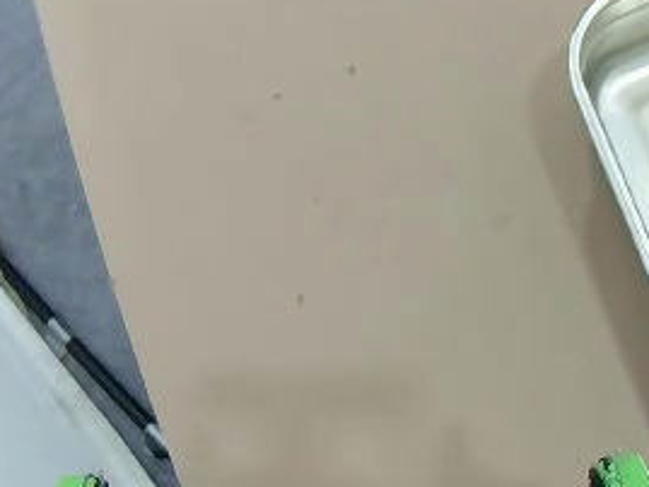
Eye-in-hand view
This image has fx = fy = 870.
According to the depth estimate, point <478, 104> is 34.6 cm from the camera.
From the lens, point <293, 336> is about 35.3 cm away.
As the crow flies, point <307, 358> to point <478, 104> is 12.3 cm.
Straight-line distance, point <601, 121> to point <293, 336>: 14.8 cm.
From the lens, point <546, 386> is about 32.3 cm away.
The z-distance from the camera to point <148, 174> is 38.3 cm.
